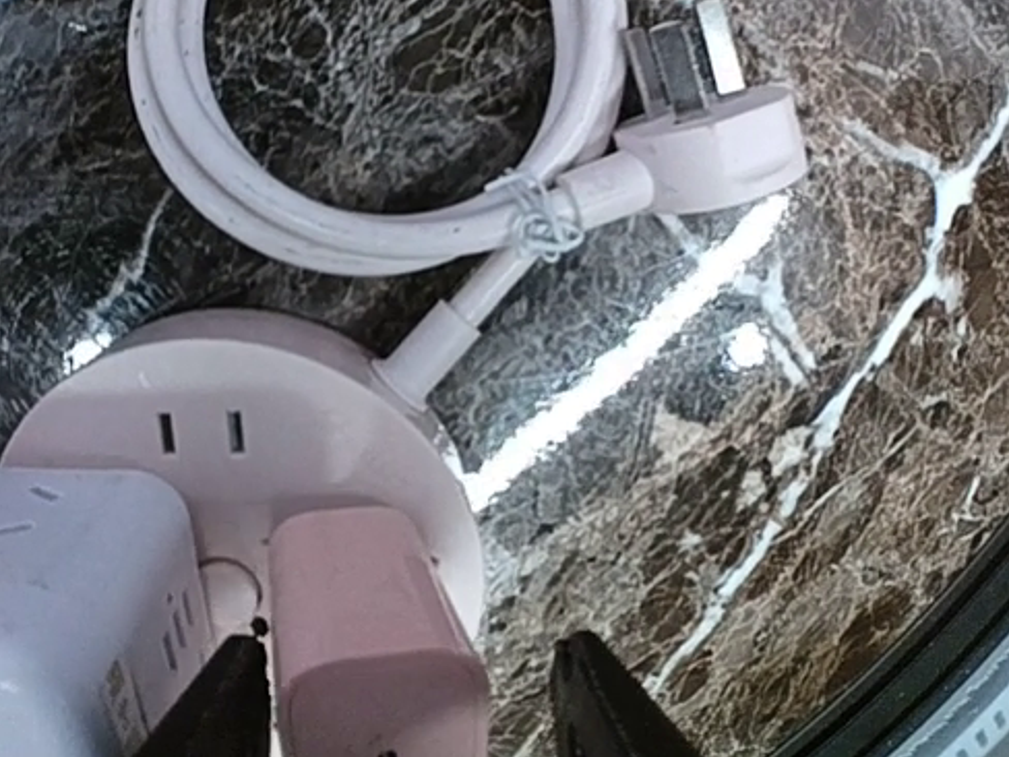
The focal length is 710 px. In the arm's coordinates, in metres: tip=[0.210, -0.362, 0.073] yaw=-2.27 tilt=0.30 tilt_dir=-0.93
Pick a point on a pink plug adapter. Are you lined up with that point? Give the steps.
Pink plug adapter: pixel (383, 693)
Going straight down, the gripper lands at: (421, 668)
Error right in the image: about -0.006 m
Error up in the image: about 0.007 m, ignoring height (the point only appears below the landing spot because of the viewpoint)
Image right, in the arm's axes = (cos(yaw), sin(yaw)) = (cos(-2.27), sin(-2.27)) = (-0.644, -0.765)
Image up, in the arm's axes = (-sin(yaw), cos(yaw)) = (0.765, -0.644)
Move = error right * image right + error up * image up = -0.006 * (-0.644, -0.765) + 0.007 * (0.765, -0.644) = (0.009, 0.000) m
Target = tip + move = (0.210, -0.362) + (0.009, 0.000) = (0.219, -0.362) m
Length of the move = sqrt(0.009^2 + 0.000^2) = 0.009 m
Lined up (within 0.02 m)? 0.009 < 0.02, so yes
